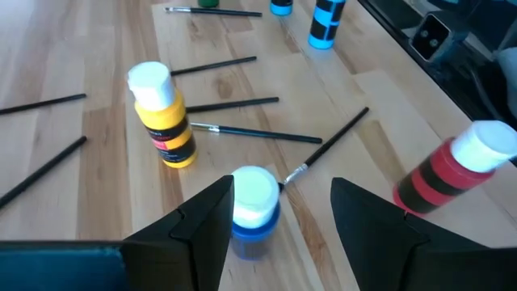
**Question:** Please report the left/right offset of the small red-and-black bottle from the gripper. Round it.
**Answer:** 11 cm to the right

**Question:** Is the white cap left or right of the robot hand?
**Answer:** left

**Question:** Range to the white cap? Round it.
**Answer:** roughly 12 cm

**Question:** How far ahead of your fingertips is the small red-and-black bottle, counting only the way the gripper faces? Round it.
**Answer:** roughly 6 cm

